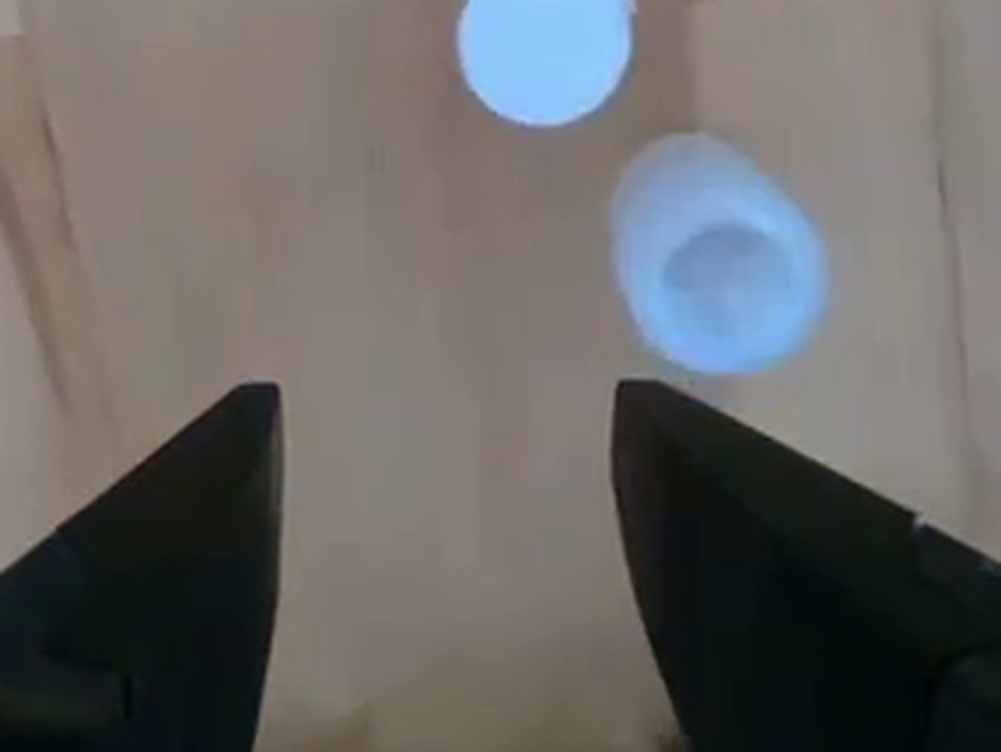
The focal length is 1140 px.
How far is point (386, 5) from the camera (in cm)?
23.6
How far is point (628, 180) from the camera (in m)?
0.232
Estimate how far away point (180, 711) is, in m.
0.066
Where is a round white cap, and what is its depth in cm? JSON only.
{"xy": [547, 15], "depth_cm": 16.9}
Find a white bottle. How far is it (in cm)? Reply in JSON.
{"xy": [719, 246], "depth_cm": 17.4}
